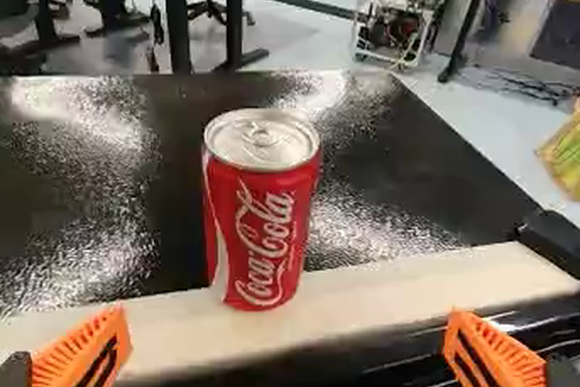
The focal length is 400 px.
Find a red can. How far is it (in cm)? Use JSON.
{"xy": [259, 154], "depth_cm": 18.8}
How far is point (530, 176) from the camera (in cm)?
194.1
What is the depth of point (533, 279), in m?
0.281
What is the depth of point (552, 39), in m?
2.712
